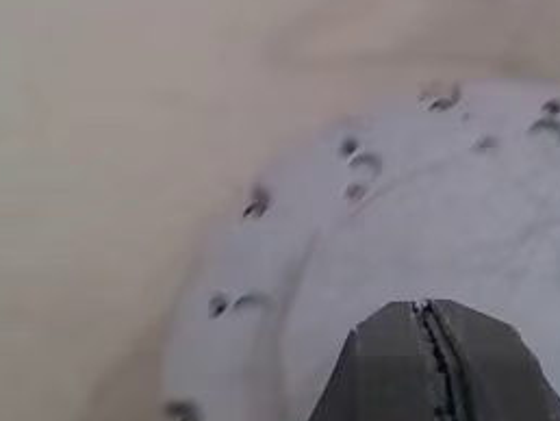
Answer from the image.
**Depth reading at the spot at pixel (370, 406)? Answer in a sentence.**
I'd say 69 millimeters.

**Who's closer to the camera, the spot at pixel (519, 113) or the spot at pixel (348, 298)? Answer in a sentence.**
The spot at pixel (348, 298) sits closer.

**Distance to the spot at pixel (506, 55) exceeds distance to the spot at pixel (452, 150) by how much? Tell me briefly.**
by 72 millimeters

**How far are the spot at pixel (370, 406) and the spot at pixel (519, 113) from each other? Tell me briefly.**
~79 millimeters

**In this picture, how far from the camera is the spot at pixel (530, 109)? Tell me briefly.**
Maybe 135 millimeters.

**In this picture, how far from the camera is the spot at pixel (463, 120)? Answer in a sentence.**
It's roughly 136 millimeters from the lens.

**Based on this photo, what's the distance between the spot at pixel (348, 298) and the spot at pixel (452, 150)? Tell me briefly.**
Approximately 33 millimeters.

